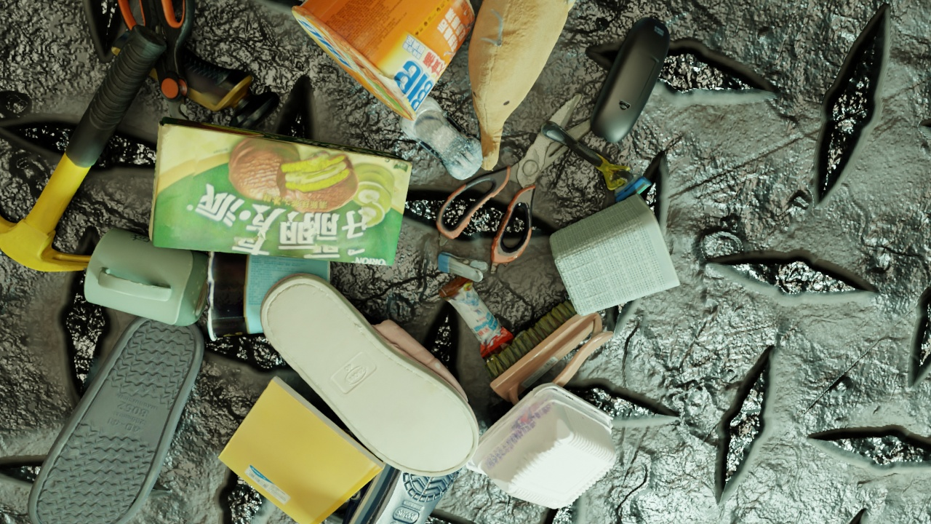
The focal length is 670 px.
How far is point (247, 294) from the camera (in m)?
0.653
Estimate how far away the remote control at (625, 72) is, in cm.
71.0
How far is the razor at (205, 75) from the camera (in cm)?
67.4
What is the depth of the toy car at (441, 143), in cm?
71.2
